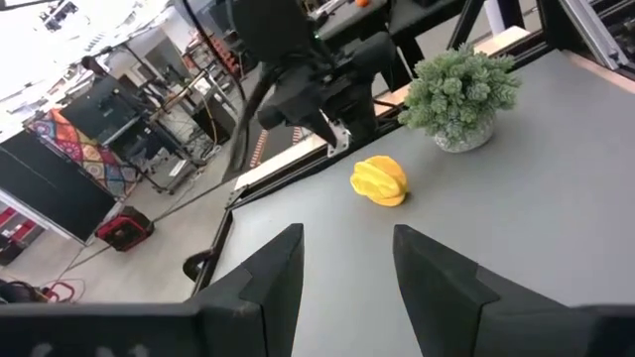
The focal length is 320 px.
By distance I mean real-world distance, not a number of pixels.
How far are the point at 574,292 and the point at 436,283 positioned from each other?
284 mm

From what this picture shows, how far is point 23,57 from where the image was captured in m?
3.986

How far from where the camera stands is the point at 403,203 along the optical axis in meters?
0.465

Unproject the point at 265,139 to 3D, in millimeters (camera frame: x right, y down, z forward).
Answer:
(-601, -461, 3517)

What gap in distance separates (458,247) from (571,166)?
0.508ft

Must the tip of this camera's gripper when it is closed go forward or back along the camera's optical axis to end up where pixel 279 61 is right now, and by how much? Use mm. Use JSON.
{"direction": "forward", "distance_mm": 233}

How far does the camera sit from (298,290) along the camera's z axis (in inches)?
3.58

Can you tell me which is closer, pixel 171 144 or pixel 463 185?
pixel 463 185

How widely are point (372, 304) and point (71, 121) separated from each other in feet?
13.938

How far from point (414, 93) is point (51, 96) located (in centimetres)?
532.7

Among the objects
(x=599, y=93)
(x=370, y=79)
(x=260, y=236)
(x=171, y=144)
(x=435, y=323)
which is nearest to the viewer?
(x=435, y=323)

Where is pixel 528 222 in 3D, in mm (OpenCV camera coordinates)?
(222, 44, 340)

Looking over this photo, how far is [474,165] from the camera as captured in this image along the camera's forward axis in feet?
1.442

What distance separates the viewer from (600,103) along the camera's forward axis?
39.5 centimetres

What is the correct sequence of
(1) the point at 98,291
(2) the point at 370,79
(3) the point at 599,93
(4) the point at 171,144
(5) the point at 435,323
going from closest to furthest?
(5) the point at 435,323
(2) the point at 370,79
(3) the point at 599,93
(1) the point at 98,291
(4) the point at 171,144

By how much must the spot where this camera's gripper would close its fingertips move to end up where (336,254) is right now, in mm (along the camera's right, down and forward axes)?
(14, 87, 359)

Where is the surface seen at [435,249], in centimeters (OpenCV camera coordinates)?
(3.0, 1.8, 8.4)

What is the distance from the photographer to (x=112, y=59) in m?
4.416

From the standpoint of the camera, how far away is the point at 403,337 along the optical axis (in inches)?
12.92

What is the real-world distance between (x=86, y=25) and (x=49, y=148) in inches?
67.00

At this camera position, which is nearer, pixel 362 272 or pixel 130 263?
pixel 362 272

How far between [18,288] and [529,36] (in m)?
3.724

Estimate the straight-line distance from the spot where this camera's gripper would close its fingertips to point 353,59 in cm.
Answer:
27.9

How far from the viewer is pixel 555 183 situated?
353 millimetres

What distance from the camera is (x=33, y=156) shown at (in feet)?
13.069

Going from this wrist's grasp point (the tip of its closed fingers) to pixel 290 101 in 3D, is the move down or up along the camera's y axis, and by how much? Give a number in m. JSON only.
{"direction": "up", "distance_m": 0.101}

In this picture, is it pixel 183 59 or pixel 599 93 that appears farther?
pixel 183 59
